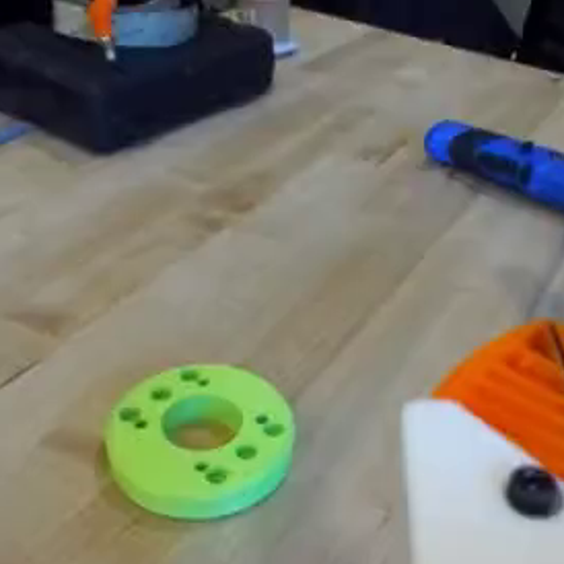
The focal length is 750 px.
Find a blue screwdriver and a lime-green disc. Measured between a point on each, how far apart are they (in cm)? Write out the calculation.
Blue screwdriver: pixel (544, 173), depth ~ 60.5 cm
Lime-green disc: pixel (200, 441), depth ~ 36.8 cm
Gap across the image ~ 28.4 cm
Depth gap = 60.5 - 36.8 = 23.7 cm
Total distance = sqrt(gap across the image**2 + depth gap**2) = sqrt(28.4**2 + 23.7**2) = 37.0 cm
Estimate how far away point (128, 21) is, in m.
0.64
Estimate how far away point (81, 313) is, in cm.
44.9
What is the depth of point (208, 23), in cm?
72.5
